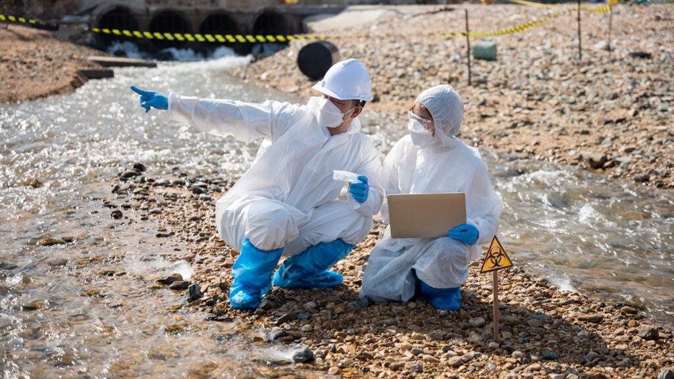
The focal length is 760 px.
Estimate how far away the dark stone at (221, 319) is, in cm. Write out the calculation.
Opposite edges: (206, 317), (232, 320)
True size ≈ 14.7 cm
Apparent size = √((232 - 206)² + (320 - 317)²) = 26 px
Depth = focal length · true size / apparent size = 760 · 14.7 / 26 = 429.7 cm
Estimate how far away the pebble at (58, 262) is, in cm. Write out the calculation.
Opposite edges: (47, 262), (67, 261)
True size ≈ 13.5 cm
Apparent size = √((67 - 47)² + (262 - 261)²) = 20 px
Depth = focal length · true size / apparent size = 760 · 13.5 / 20 = 513.0 cm
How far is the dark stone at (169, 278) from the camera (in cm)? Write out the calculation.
Opposite edges: (158, 283), (181, 275)
True size ≈ 15.5 cm
Apparent size = √((181 - 158)² + (283 - 275)²) = 24 px
Depth = focal length · true size / apparent size = 760 · 15.5 / 24 = 490.8 cm
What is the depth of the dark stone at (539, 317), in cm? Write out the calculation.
Opposite edges: (528, 316), (549, 318)
True size ≈ 12.3 cm
Apparent size = √((549 - 528)² + (318 - 316)²) = 21 px
Depth = focal length · true size / apparent size = 760 · 12.3 / 21 = 445.1 cm
